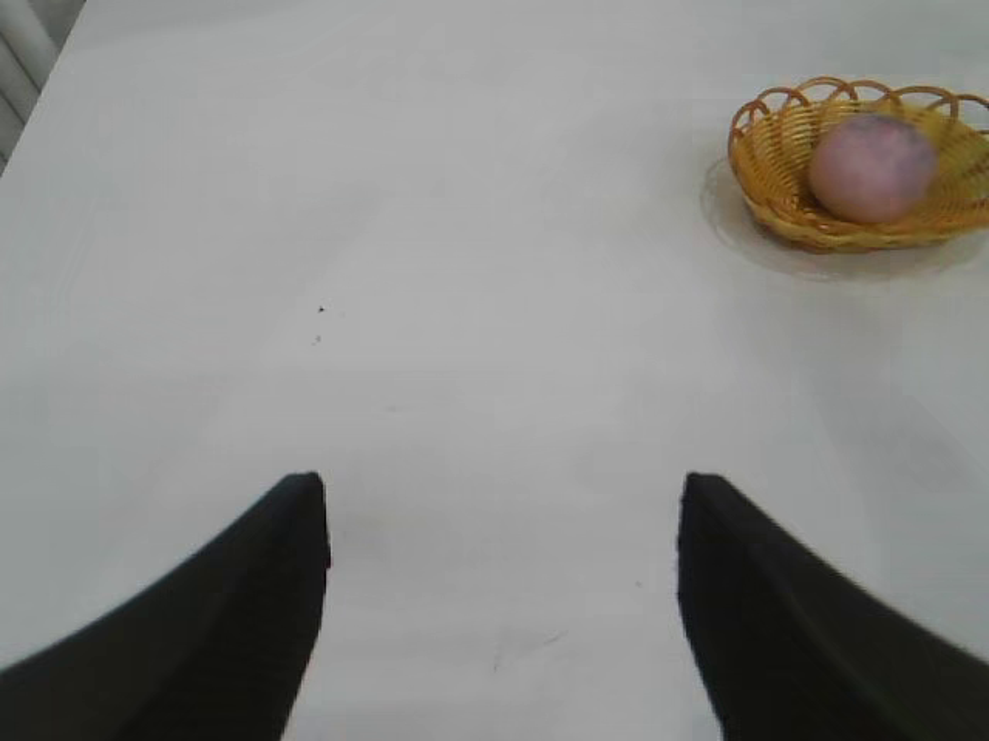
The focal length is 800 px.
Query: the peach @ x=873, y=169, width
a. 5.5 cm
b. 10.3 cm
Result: a.
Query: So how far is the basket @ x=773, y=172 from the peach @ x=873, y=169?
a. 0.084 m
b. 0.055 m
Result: b.
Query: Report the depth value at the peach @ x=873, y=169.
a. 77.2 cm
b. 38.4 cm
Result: b.
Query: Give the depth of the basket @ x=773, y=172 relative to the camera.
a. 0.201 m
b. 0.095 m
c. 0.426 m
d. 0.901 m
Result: c.
